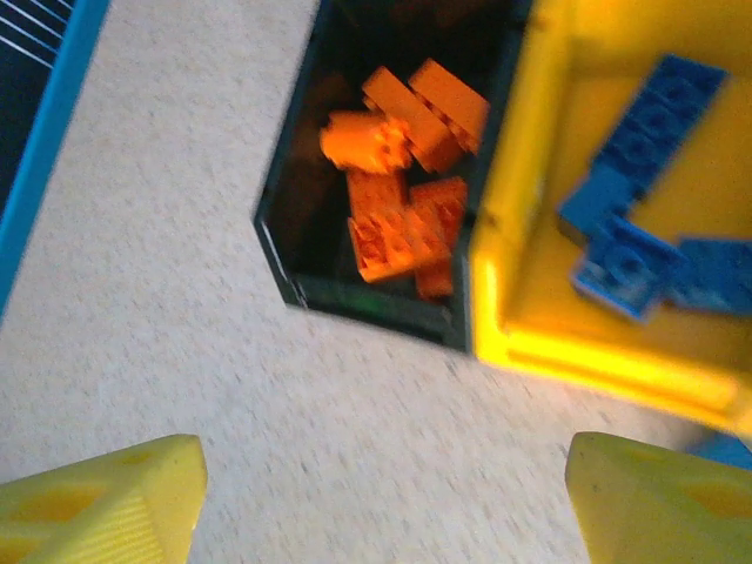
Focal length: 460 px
Query: The black bin at pixel <471, 35> or the blue brick at pixel <628, 269>: which is closer to the fingertips of the gripper?
Result: blue brick
Query: To bring the yellow bin at pixel <683, 363> to the black bin at pixel <471, 35>, should the robot move it toward the left or the right side of the image?
Result: left
Query: Toward the yellow bin at pixel <683, 363> in the image: is the blue brick at pixel <628, 269> moved up or down?
Result: down
